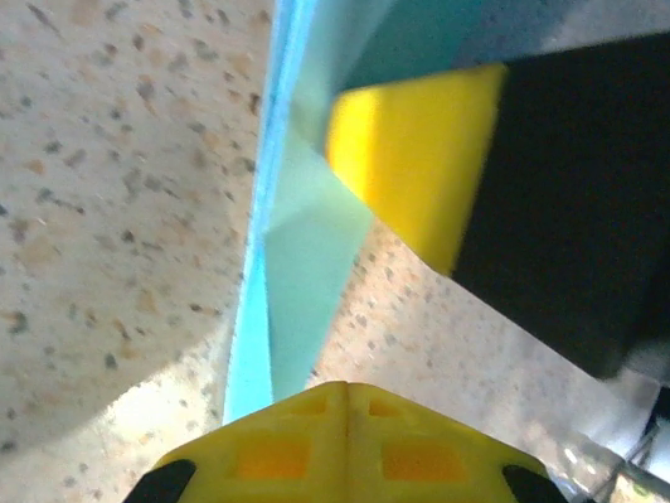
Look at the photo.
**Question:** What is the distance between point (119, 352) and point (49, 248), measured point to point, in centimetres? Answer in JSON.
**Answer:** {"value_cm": 2.3}

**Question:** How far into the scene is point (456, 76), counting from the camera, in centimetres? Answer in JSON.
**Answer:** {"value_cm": 7.5}

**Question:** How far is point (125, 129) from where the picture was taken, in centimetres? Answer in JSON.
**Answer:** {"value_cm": 7.6}

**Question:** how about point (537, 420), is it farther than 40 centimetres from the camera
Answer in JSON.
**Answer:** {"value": false}

